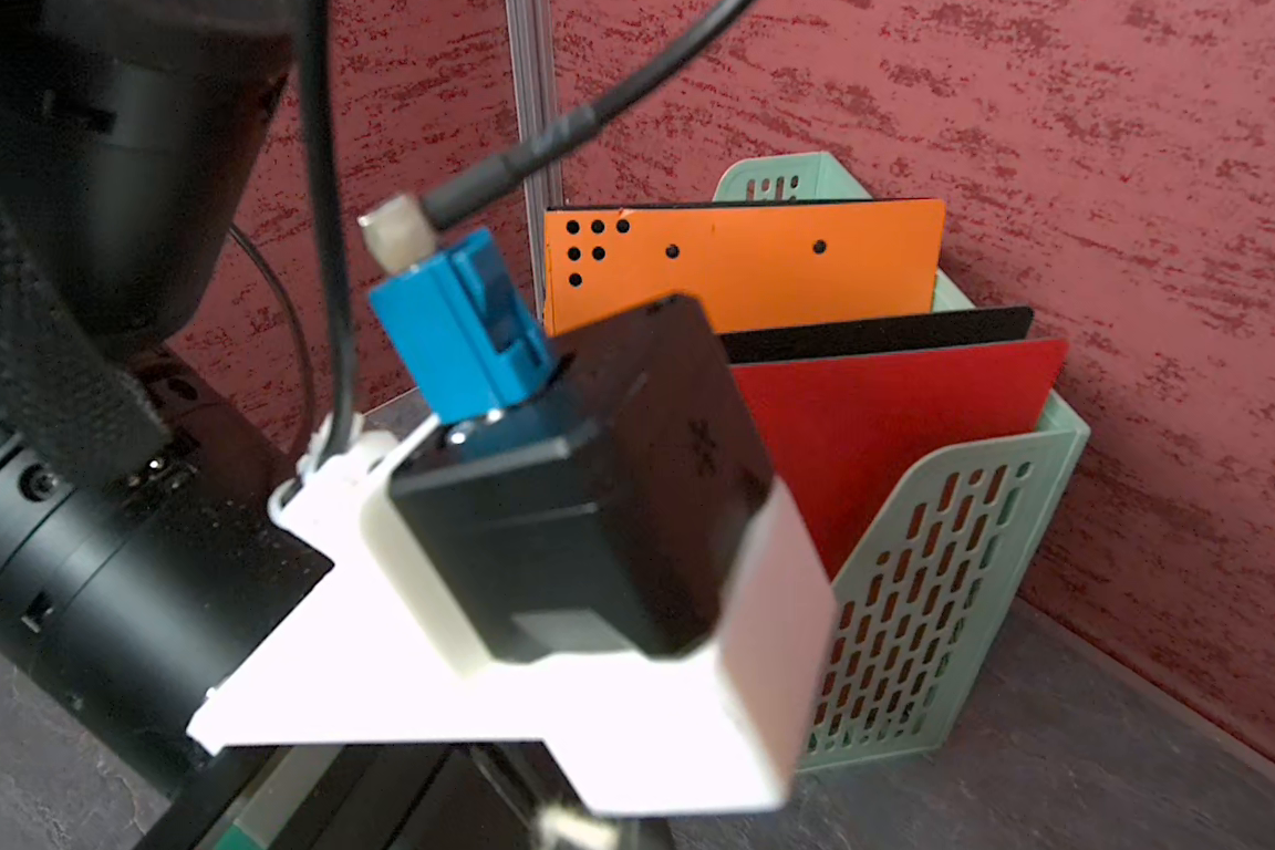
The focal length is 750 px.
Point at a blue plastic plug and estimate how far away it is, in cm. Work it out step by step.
Position in the image: (459, 327)
Edges: (406, 366), (524, 302)
Span in the image = sqrt((524 - 406)^2 + (366 - 302)^2) = 134 px
Physical span: about 1.4 cm
Depth = focal length * physical span / span in the image = 750 * 1.4 / 134 = 7.8 cm
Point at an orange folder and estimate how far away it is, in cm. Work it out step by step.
Position in the image: (777, 266)
Edges: (546, 271), (936, 263)
Span in the image = sqrt((936 - 546)^2 + (271 - 263)^2) = 390 px
Physical span: about 23.4 cm
Depth = focal length * physical span / span in the image = 750 * 23.4 / 390 = 45.0 cm
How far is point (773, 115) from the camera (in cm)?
61.5
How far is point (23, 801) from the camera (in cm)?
51.6
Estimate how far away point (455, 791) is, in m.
0.124
